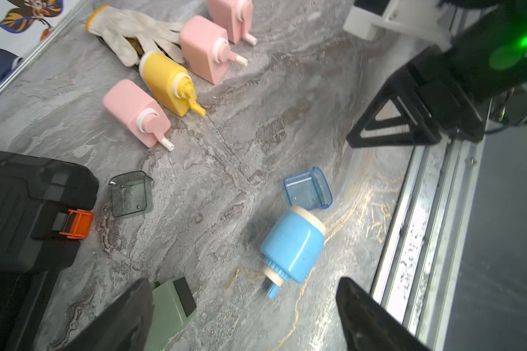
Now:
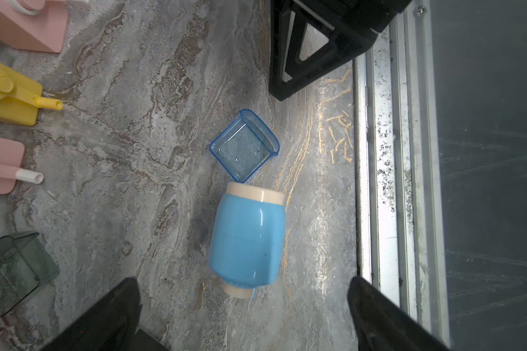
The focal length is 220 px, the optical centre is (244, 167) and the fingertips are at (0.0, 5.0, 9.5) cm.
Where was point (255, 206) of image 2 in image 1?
[307, 225]
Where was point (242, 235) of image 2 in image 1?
[293, 237]
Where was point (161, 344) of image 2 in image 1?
[192, 297]
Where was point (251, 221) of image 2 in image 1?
[301, 233]
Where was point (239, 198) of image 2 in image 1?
[298, 215]
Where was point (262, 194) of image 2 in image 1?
[314, 221]
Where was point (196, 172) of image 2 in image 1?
[265, 193]
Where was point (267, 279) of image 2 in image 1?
[297, 277]
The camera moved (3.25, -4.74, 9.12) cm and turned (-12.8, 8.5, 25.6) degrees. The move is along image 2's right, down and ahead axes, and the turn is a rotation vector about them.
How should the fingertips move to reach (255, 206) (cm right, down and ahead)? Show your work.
Match in image 1: (307, 225)
Lens distortion: small
Without the rotation = (307, 225) rotated by (12.8, -8.5, -25.6) degrees = (280, 151)
Parallax in y = 151 - 206 = -55 px
Pixels from centre = 151 - 167 = -16 px
Depth = (focal length × move down - pixels from centre × move ahead) / parallax = (220 × (-4.74) - (-16) × 9.12) / (-55) = (-1042.8 - (-145.92)) / (-55) = -896.88 / (-55) = 16.3 cm
Right of the camera ≈ 0.8 cm
Down from the camera ≈ 2.7 cm
Offset = (right, down, depth) - fingertips = (0.8, 2.7, 16.3) - (0.0, 5.0, 9.5) = (0.8, -2.3, 6.8) cm
Between the fingers? no
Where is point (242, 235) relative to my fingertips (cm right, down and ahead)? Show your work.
Match in image 1: (293, 237)
Lens distortion: small
Without the rotation = (293, 237) rotated by (12.8, -8.5, -25.6) degrees = (273, 167)
Parallax in y = 167 - 235 = -68 px
Pixels from centre = 167 - 167 = 0 px
Depth = (focal length × move down - pixels from centre × move ahead) / parallax = (220 × (-4.74) - 0 × 9.12) / (-68) = (-1042.8 - 0) / (-68) = -1042.8 / (-68) = 15.3 cm
Right of the camera ≈ -0.2 cm
Down from the camera ≈ 4.5 cm
Offset = (right, down, depth) - fingertips = (-0.2, 4.5, 15.3) - (0.0, 5.0, 9.5) = (-0.2, -0.5, 5.8) cm
Between the fingers? no
